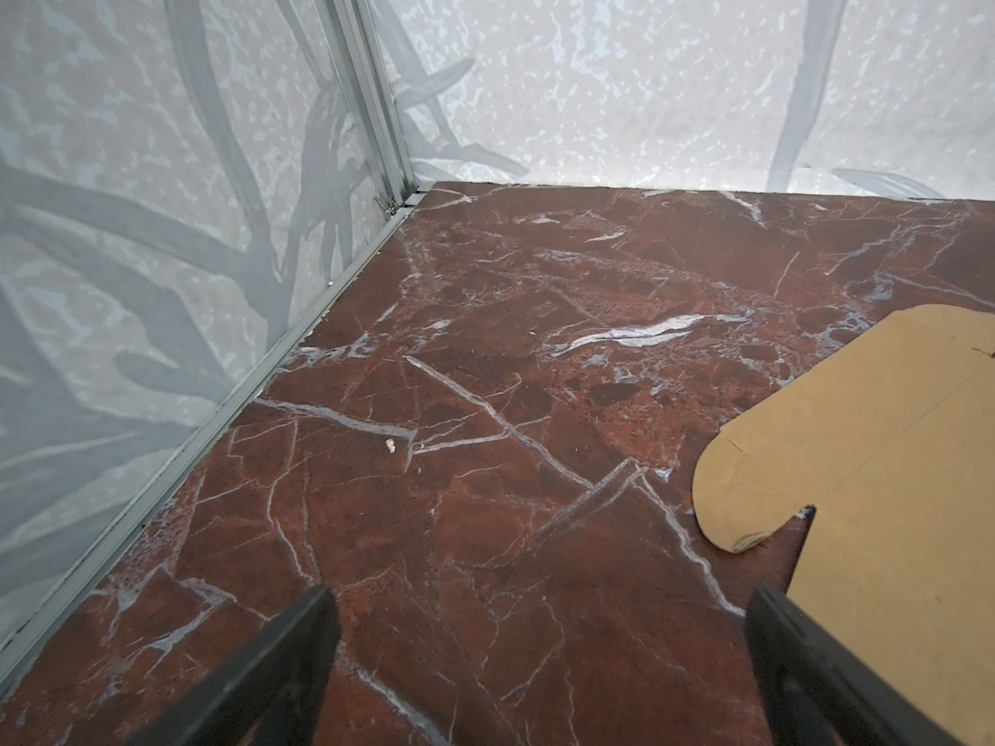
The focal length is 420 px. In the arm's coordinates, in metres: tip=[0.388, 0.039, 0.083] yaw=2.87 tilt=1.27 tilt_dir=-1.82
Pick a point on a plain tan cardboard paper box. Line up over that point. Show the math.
Plain tan cardboard paper box: pixel (964, 462)
Spot straight below the gripper: (556, 692)
Gap right in the image ≈ 0.189 m
Gap up in the image ≈ 0.074 m
Image right, in the arm's axes = (cos(yaw), sin(yaw)) = (cos(2.87), sin(2.87)) = (-0.963, 0.268)
Image up, in the arm's axes = (-sin(yaw), cos(yaw)) = (-0.268, -0.963)
Move = gap right × image right + gap up × image up = 0.189 × (-0.963, 0.268) + 0.074 × (-0.268, -0.963) = (-0.202, -0.021) m
Goal = tip + move = (0.388, 0.039) + (-0.202, -0.021) = (0.186, 0.018) m
Length of the move = √((-0.202)² + (-0.021)²) = 0.203 m
Lined up already (within 0.02 m)? 0.203 ≥ 0.02, so no
